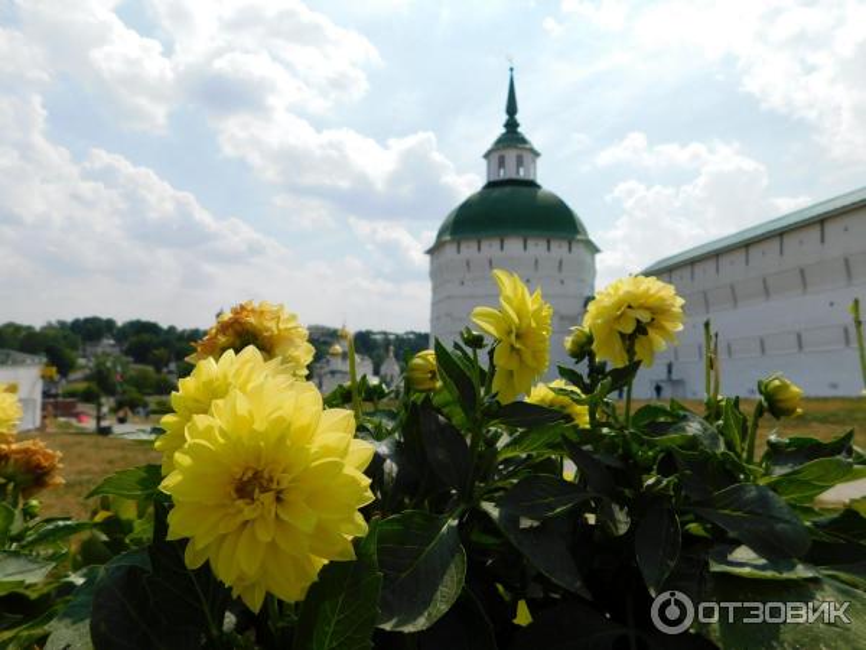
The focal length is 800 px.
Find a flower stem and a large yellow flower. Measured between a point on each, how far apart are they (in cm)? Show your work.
Flower stem: pixel (354, 379), depth ≈ 40.9 cm
Large yellow flower: pixel (270, 488), depth ≈ 37.2 cm
Difference in the image plane ≈ 6.0 cm
Depth difference = 40.9 − 37.2 = 3.7 cm
Distance = √(difference in the image plane² + depth difference²) = √(6.0² + 3.7²) = 7.0 cm
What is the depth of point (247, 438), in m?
0.372
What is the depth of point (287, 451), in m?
0.373
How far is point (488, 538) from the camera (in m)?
0.391
